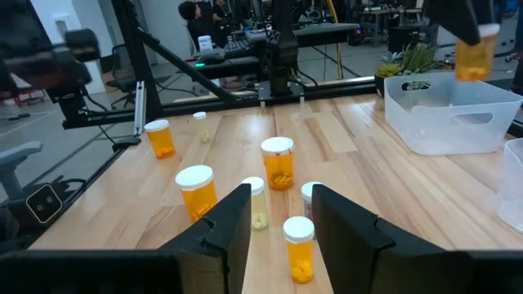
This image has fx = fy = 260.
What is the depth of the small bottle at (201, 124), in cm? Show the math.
Actual size ≈ 6.6 cm
Endpoints: (198, 112), (207, 142)
Apparent size = √((207 − 198)² + (142 − 112)²) = 31 px
Depth = focal length × actual size / apparent size = 260 × 6.6 / 31 = 55.4 cm
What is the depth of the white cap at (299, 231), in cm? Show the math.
Actual size ≈ 2.3 cm
Endpoints: (299, 216), (299, 242)
Apparent size = 242 − 216 = 26 px
Depth = focal length × actual size / apparent size = 260 × 2.3 / 26 = 23.0 cm
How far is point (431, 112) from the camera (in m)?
0.379
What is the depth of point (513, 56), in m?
3.481
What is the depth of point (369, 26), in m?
4.508
